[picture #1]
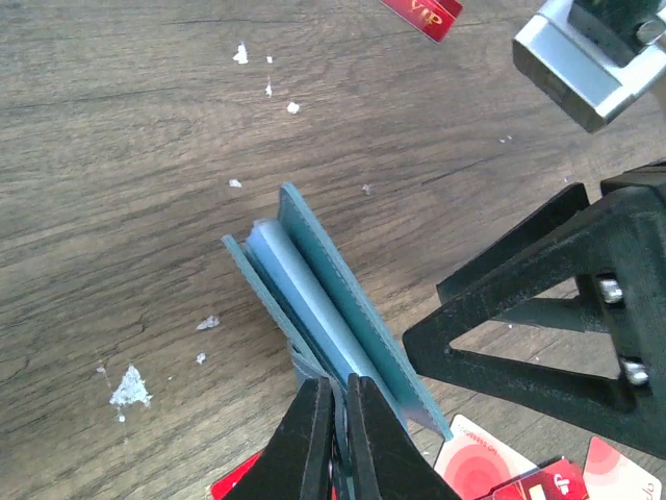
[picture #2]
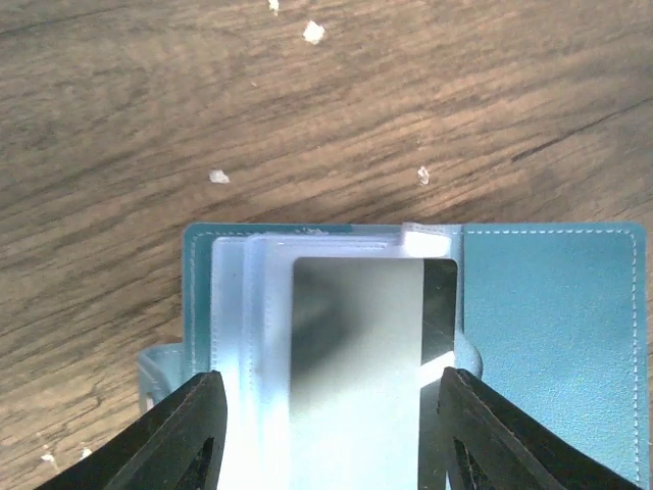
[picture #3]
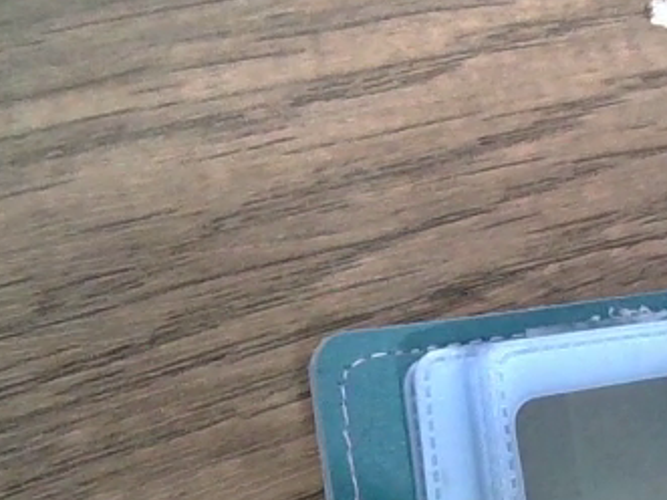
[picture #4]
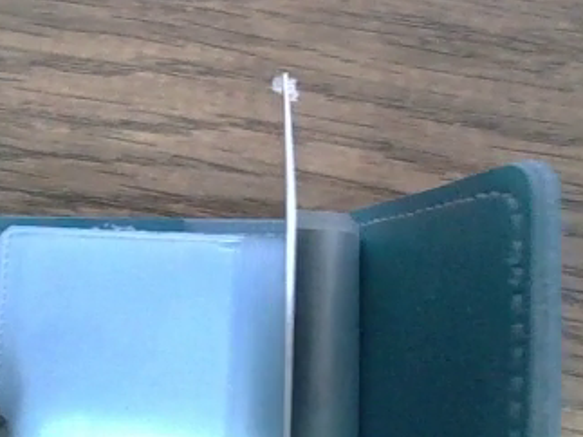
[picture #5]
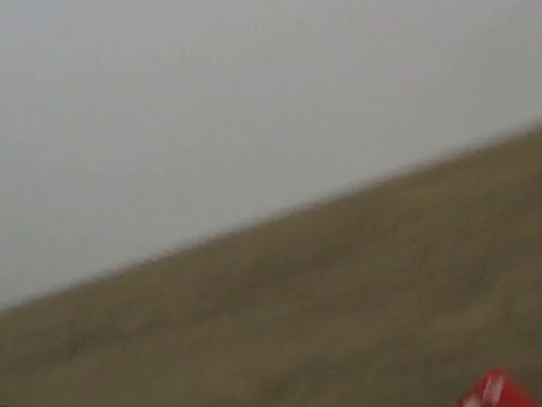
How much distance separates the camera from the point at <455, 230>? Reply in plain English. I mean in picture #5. In camera coordinates, the point at <455, 230> has a depth of 49.1 centimeters.
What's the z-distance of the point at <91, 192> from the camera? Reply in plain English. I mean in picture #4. The camera depth at the point at <91, 192> is 15.4 centimeters.
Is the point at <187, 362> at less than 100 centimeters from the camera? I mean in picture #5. Yep.
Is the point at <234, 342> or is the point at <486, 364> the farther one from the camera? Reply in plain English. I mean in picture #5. Of the point at <234, 342> and the point at <486, 364>, the one with the larger depth is the point at <234, 342>.
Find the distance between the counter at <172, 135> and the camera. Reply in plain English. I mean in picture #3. The counter at <172, 135> sits 10.5 centimeters from the camera.
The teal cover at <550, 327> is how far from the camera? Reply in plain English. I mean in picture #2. The camera is separated from the teal cover at <550, 327> by 13.6 centimeters.
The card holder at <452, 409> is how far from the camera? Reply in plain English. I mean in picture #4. The distance from the camera to the card holder at <452, 409> comes out to 9.5 centimeters.
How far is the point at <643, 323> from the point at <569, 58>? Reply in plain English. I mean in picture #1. A string stretched from the point at <643, 323> to the point at <569, 58> would measure 8.0 centimeters.
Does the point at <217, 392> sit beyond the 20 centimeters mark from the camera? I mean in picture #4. Nope.
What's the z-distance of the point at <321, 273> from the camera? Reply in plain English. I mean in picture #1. The depth of the point at <321, 273> is 14.0 centimeters.
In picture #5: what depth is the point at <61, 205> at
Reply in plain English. The point at <61, 205> has a depth from the camera of 66.4 centimeters.
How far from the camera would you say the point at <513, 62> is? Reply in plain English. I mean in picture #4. In camera coordinates, the point at <513, 62> has a depth of 15.1 centimeters.
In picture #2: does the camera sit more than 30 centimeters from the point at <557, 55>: Nope.
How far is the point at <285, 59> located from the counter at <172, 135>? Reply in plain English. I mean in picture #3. The vector from the point at <285, 59> to the counter at <172, 135> has a length of 1.8 centimeters.
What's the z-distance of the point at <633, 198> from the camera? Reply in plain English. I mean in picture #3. From the lens, the point at <633, 198> is about 11.1 centimeters away.
